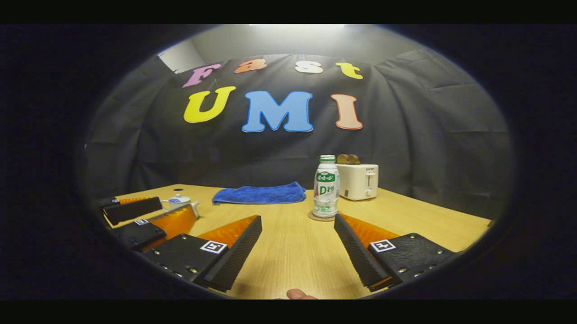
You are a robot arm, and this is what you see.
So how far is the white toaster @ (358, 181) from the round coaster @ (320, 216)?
23.0 cm
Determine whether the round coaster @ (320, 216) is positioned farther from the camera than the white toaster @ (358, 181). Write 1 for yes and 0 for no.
0
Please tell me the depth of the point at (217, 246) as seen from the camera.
6.8 cm
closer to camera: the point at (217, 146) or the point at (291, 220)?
the point at (291, 220)
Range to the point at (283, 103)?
61.0 cm
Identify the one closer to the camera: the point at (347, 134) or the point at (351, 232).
the point at (351, 232)
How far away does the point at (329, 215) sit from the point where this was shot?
33.2 cm
